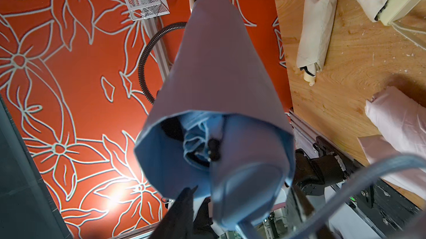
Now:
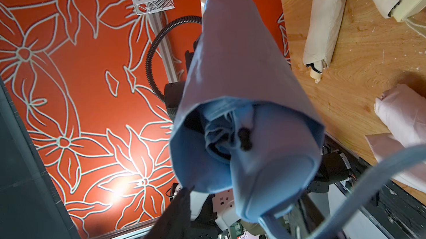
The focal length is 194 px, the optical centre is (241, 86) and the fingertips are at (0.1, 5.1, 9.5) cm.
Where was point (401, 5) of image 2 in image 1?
[386, 10]
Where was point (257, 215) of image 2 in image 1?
[234, 222]
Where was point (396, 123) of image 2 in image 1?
[385, 125]
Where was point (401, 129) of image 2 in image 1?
[390, 131]
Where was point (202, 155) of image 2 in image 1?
[182, 163]
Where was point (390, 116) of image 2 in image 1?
[380, 118]
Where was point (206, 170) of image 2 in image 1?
[187, 178]
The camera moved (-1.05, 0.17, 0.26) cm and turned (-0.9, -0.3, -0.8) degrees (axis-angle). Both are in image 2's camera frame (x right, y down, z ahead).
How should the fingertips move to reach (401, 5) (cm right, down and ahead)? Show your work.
Same point in image 1: (386, 10)
Lens distortion: small
Corrected for the turn = (386, 10) rotated by (0.9, 0.3, 0.8) degrees = (390, 8)
Shift in x = 390 - 401 = -11 px
Pixels from centre = 390 - 241 = 149 px
Depth = (focal length · move right - pixels from centre · move ahead) / shift = (194 · (-1.05) - 149 · 0.26) / (-11) = (-203.7 - 38.74) / (-11) = -242.44 / (-11) = 22.0 cm
Right of the camera ≈ 18.1 cm
Down from the camera ≈ -8.6 cm
Offset = (right, down, depth) - fingertips = (18.1, -8.6, 22.0) - (0.1, 5.1, 9.5) = (18.0, -13.7, 12.5) cm
Would closing now pinch that exact spot? no
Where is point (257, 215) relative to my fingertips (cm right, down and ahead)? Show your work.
Same point in image 1: (234, 222)
Lens distortion: small
Corrected for the turn = (234, 222) rotated by (0.9, 0.3, 0.8) degrees = (233, 217)
Shift in x = 233 - 257 = -24 px
Pixels from centre = 233 - 241 = -8 px
Depth = (focal length · move right - pixels from centre · move ahead) / shift = (194 · (-1.05) - (-8) · 0.26) / (-24) = (-203.7 - (-2.08)) / (-24) = -201.62 / (-24) = 8.4 cm
Right of the camera ≈ 0.7 cm
Down from the camera ≈ 5.2 cm
Offset = (right, down, depth) - fingertips = (0.7, 5.2, 8.4) - (0.1, 5.1, 9.5) = (0.6, 0.1, -1.1) cm
Would closing now pinch that exact spot? yes
